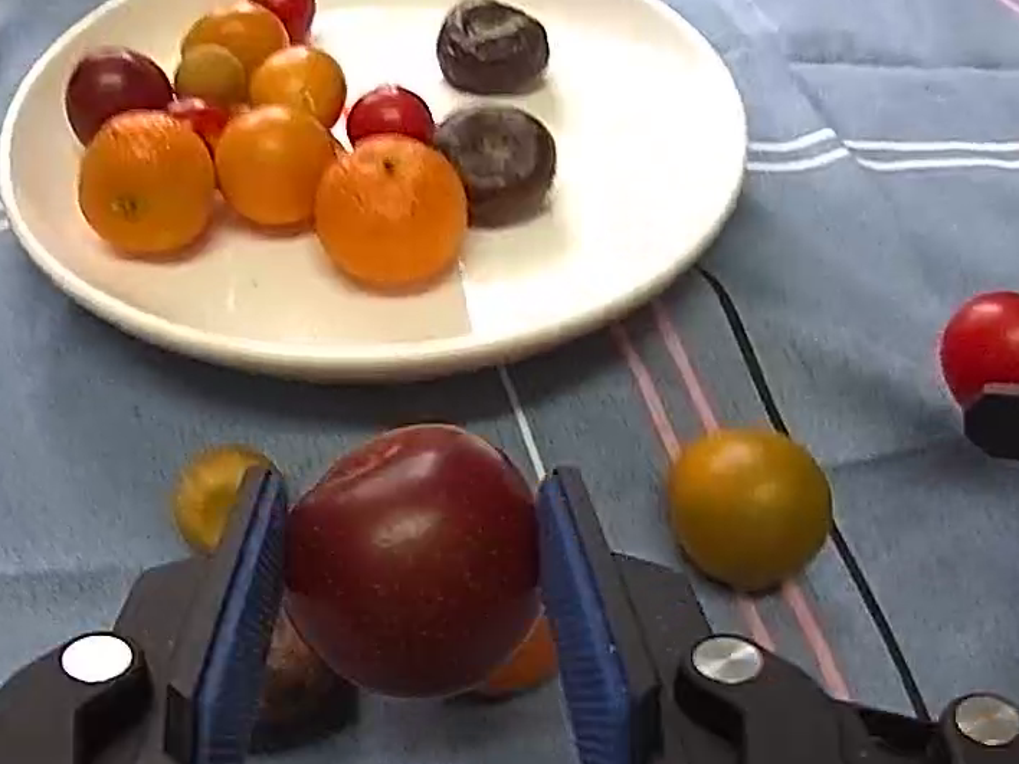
How wide is the bright orange mandarin at pixel [392, 203] where the fingers would close on it, in inches? 1.7
Tell me which of the dark brown wrinkled fruit at pixel [488, 46] and the bright orange mandarin at pixel [392, 203] sits nearer to the lens. bright orange mandarin
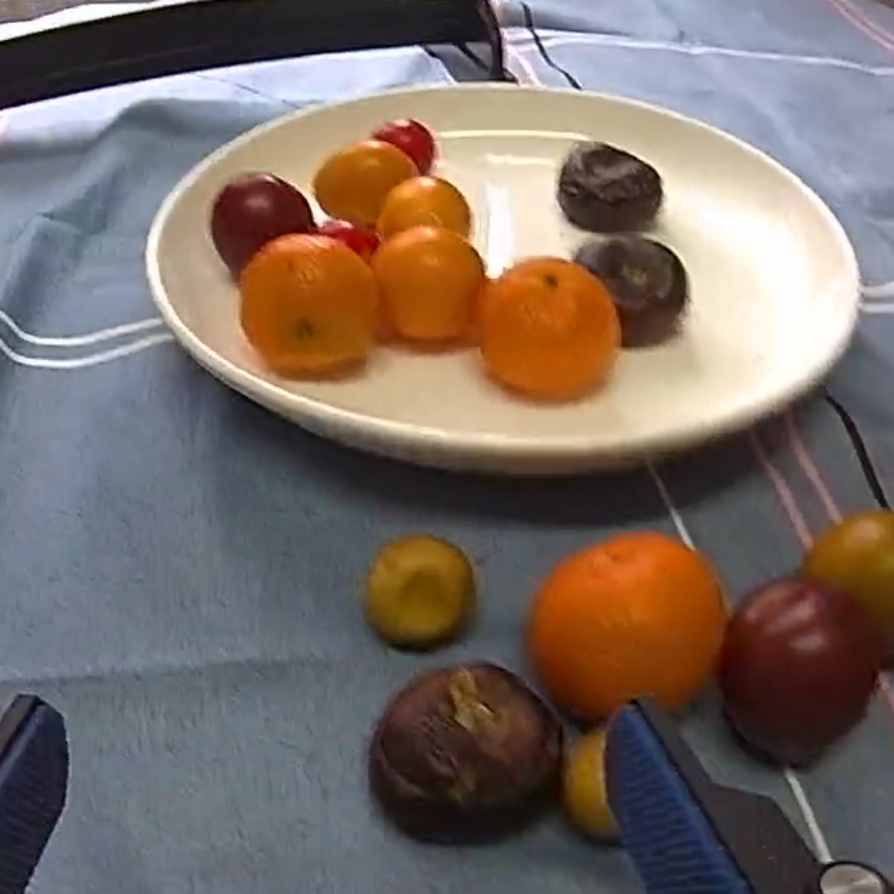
How wide is the dark brown wrinkled fruit at pixel [469, 743] where the fingers would close on it, in inches? 1.6
Tell me which of the dark brown wrinkled fruit at pixel [469, 743] and the white plate at pixel [761, 246] sits nearer to the lens. dark brown wrinkled fruit
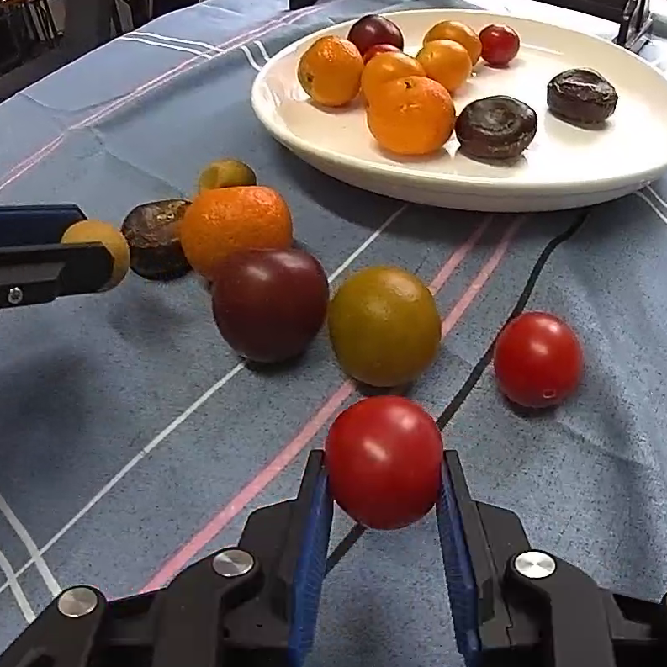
How wide is the red tomato at pixel [383, 447] where the fingers would close on it, in inches? 1.0
Tell me which of the small yellow-green fruit at pixel [85, 231] and the red tomato at pixel [383, 447] sits nearer to the lens. red tomato
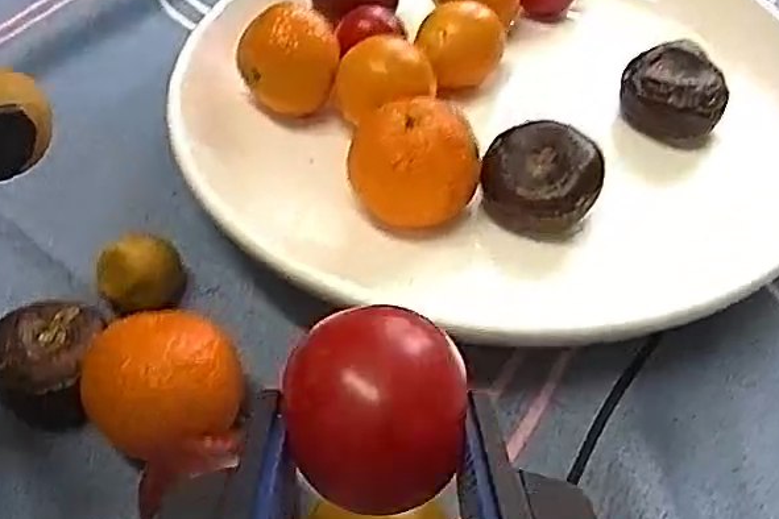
Tell me which of the red tomato at pixel [375, 386] and the white plate at pixel [683, 232] sits nearer to the lens. red tomato
